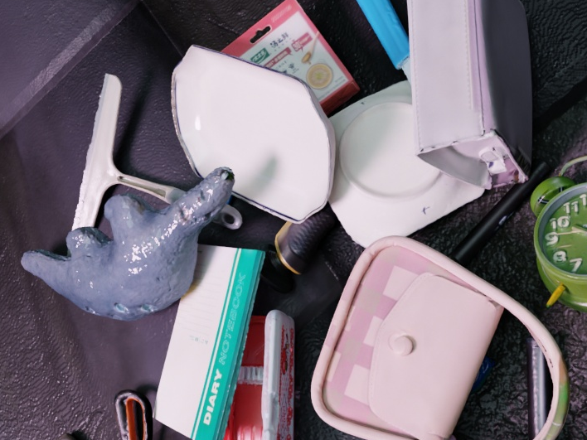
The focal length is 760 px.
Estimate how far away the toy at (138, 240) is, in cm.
87.5
